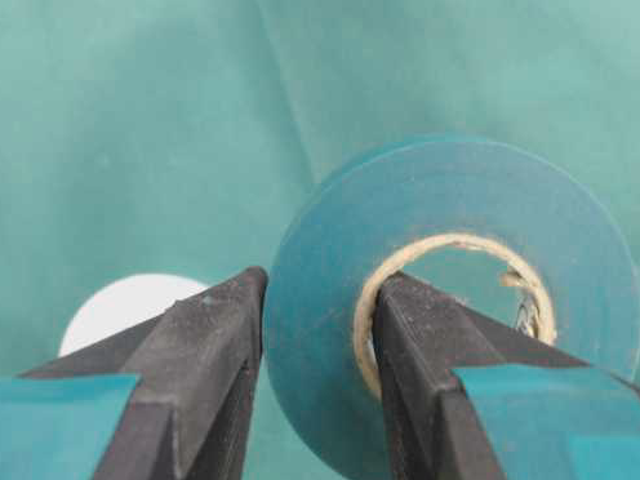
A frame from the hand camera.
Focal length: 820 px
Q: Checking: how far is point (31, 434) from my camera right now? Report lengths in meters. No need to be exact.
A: about 0.08 m
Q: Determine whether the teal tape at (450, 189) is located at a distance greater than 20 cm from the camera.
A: nope
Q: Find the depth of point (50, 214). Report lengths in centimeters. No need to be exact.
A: about 36 cm
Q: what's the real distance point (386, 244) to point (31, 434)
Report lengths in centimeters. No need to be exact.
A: about 7 cm
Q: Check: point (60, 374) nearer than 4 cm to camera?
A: nope
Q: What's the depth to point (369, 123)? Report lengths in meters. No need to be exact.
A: about 0.35 m
